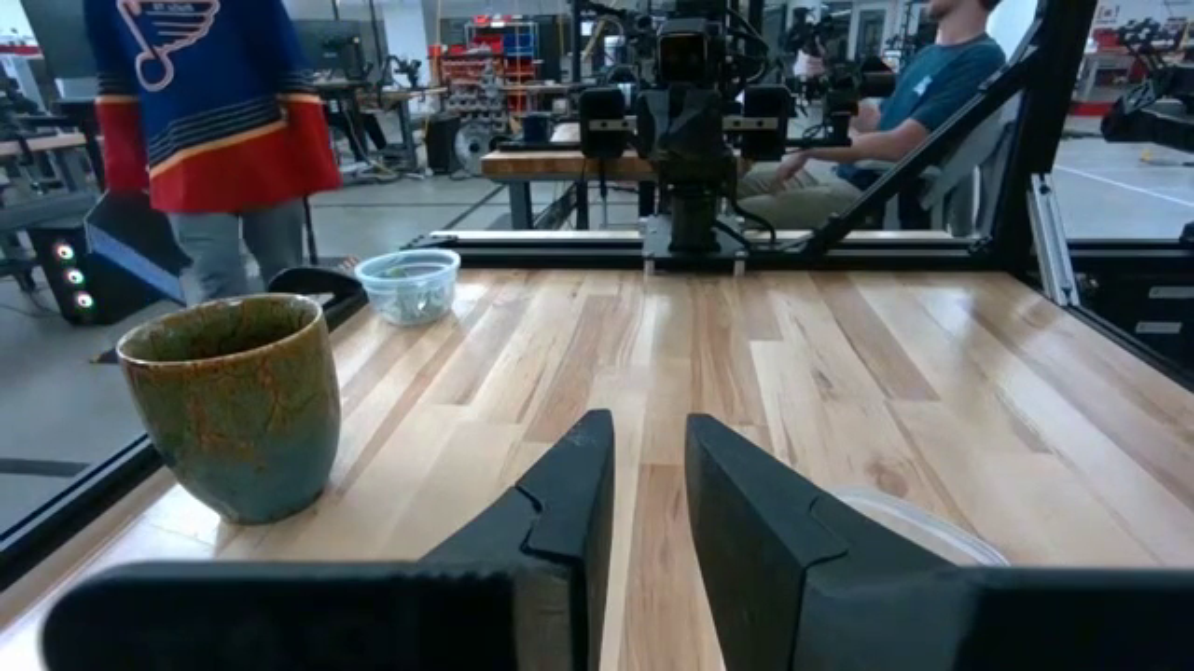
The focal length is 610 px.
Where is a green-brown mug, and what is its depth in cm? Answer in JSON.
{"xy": [234, 401], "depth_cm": 29.6}
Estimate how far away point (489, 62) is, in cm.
460.6
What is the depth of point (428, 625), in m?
0.035
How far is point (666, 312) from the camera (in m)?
0.617
